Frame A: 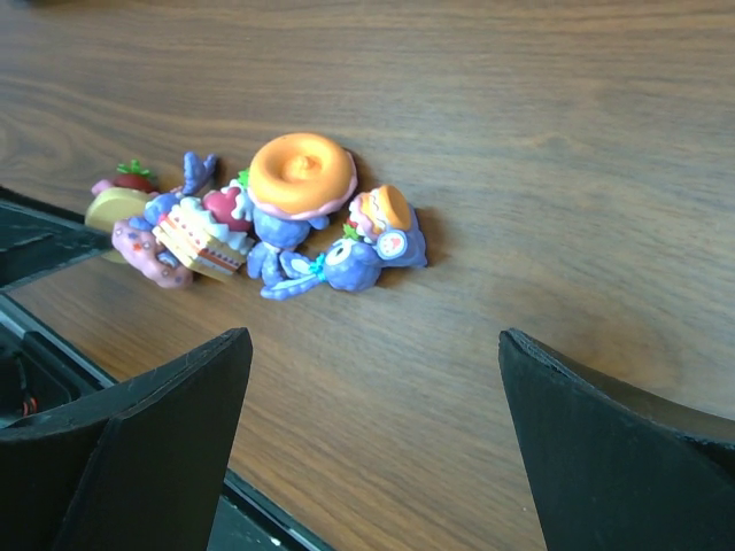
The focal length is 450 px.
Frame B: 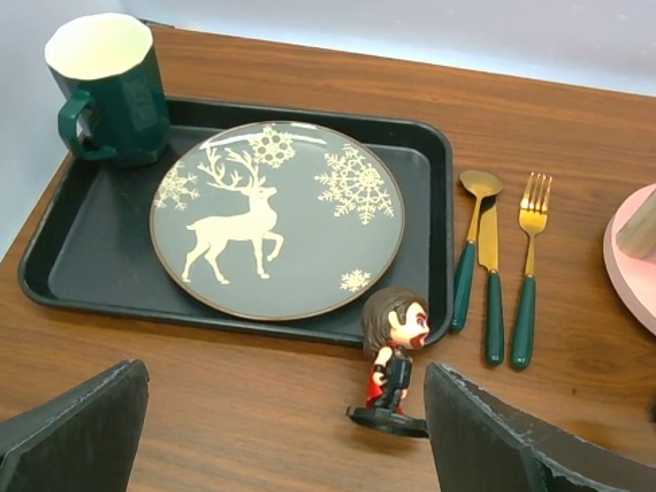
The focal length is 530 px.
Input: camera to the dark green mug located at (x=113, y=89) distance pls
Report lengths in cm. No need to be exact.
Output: ~41 cm
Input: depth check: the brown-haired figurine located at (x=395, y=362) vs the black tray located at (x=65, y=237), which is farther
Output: the black tray
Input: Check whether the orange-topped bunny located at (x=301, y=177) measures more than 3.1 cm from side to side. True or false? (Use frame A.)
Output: true
